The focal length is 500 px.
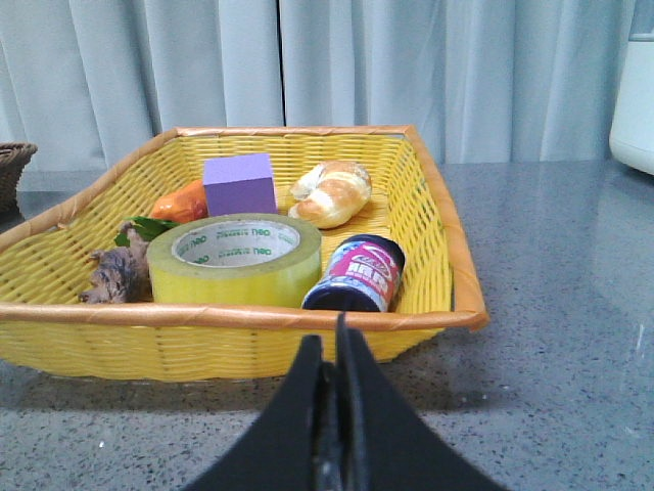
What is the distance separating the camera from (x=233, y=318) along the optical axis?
228 mm

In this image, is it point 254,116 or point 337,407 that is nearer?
point 337,407

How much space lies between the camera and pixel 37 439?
9.69 inches

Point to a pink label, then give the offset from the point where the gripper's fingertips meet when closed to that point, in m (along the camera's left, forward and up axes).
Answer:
[358,274], offset (-0.016, 0.167, 0.009)

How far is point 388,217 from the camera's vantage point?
19.20 inches

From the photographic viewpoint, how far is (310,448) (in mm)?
71

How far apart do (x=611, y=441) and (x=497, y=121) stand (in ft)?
1.850

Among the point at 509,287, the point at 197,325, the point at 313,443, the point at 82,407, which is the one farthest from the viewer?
the point at 509,287

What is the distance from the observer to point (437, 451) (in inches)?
2.70

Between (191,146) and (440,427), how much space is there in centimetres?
43.6

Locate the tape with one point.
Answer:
[236, 261]

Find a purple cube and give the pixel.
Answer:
(240, 183)

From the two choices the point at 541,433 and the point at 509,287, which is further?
the point at 509,287

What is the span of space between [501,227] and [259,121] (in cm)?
40.2

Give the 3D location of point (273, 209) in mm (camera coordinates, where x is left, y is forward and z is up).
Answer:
(46, 454, 22)

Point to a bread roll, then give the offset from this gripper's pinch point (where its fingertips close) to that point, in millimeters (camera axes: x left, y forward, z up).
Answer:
(329, 193), offset (-2, 340, 68)

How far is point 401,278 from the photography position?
331 millimetres

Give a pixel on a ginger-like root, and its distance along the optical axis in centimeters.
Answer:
[115,274], 33.3 centimeters

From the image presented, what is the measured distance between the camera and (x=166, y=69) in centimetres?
72.7

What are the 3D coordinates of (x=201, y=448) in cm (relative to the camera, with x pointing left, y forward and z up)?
(5.7, 23.7, -10.0)

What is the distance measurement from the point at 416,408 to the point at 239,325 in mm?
100

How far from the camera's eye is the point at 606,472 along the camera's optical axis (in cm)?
21.5
